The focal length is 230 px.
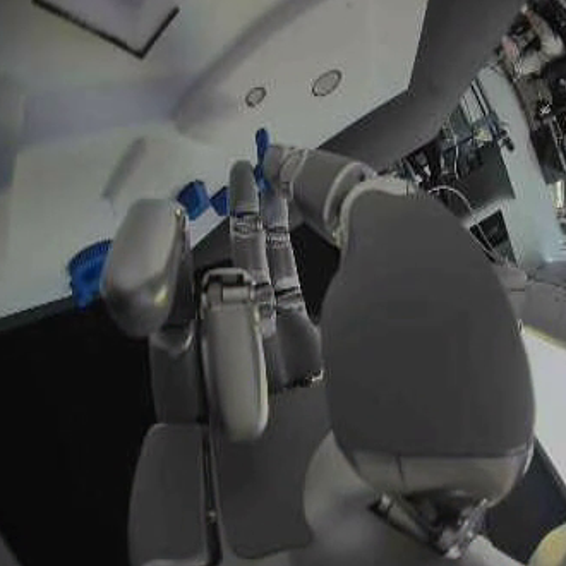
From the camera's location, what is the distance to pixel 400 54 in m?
0.126

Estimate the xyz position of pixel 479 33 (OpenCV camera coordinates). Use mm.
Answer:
(188, -200, 115)

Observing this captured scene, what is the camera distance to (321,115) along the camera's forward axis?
169 mm

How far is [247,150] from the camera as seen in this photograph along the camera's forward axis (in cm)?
16.6

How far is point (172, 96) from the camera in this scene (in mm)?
91

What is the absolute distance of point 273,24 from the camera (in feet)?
0.247

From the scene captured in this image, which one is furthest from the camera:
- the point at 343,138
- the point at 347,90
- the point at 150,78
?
the point at 343,138

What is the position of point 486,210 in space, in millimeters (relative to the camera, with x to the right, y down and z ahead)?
(1295, -351, 1067)

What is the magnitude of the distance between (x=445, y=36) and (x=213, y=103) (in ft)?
0.662

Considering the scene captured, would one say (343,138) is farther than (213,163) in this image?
Yes

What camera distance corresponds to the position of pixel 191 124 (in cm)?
11.2

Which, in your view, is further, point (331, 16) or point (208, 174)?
point (208, 174)

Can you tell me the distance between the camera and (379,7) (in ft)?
0.268

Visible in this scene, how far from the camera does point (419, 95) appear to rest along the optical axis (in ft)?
0.707

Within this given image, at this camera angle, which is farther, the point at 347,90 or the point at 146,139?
the point at 347,90

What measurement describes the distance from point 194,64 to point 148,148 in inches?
1.98

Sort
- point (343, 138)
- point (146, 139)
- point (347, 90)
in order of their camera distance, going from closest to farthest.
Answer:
point (146, 139) < point (347, 90) < point (343, 138)

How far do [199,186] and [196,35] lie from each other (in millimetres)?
101

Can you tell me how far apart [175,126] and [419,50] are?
202 millimetres

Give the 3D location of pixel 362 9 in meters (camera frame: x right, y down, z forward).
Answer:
(0.037, -0.116, 0.081)

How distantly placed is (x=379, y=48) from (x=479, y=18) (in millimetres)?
120

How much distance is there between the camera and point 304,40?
8.9 cm

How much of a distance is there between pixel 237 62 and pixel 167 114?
0.041 meters
